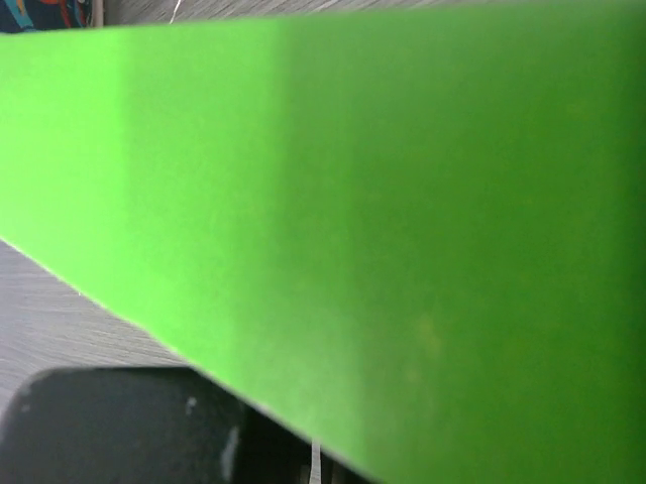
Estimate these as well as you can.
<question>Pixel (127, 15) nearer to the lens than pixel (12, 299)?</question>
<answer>yes</answer>
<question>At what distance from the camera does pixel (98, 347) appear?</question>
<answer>29.2 cm</answer>
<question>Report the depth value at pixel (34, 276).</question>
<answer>39.0 cm</answer>
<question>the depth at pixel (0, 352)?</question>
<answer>51.4 cm</answer>
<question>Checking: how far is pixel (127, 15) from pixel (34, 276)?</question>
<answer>29.1 cm</answer>
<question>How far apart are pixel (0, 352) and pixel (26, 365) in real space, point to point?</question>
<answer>12.2 cm</answer>
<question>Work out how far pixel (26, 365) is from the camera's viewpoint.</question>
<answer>43.6 cm</answer>
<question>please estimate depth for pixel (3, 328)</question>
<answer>49.7 cm</answer>
